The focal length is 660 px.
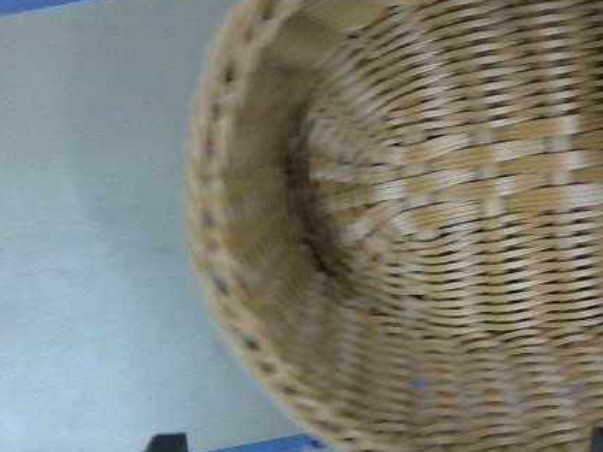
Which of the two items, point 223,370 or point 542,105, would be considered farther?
point 223,370

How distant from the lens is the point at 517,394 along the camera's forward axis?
29.7 centimetres

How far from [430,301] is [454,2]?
137 millimetres

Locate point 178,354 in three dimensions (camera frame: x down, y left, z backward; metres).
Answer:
(0.064, 0.061, -0.335)

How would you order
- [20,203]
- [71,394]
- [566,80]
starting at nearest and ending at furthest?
1. [566,80]
2. [20,203]
3. [71,394]

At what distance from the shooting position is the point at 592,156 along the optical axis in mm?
295

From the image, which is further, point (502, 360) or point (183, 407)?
point (183, 407)

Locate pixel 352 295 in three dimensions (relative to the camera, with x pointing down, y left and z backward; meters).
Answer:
(0.033, -0.024, -0.314)

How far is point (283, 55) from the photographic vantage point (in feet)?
0.826

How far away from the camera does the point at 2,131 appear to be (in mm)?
311

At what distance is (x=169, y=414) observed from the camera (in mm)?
342

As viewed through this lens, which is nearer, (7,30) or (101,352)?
(7,30)

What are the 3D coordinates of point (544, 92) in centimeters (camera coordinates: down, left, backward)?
(-6.0, -10.9, -29.1)

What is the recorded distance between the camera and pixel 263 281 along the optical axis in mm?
270

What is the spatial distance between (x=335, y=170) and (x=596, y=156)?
12.0cm

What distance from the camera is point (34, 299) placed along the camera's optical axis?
330 millimetres

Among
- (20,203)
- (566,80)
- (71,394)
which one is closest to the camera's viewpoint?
(566,80)

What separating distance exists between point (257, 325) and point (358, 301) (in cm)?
7.3

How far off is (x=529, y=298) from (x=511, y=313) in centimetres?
1.2

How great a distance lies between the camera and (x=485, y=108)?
0.293 metres

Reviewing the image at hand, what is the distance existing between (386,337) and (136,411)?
0.134 m

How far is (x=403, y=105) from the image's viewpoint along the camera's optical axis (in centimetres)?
29.3

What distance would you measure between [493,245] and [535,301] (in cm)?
3.6
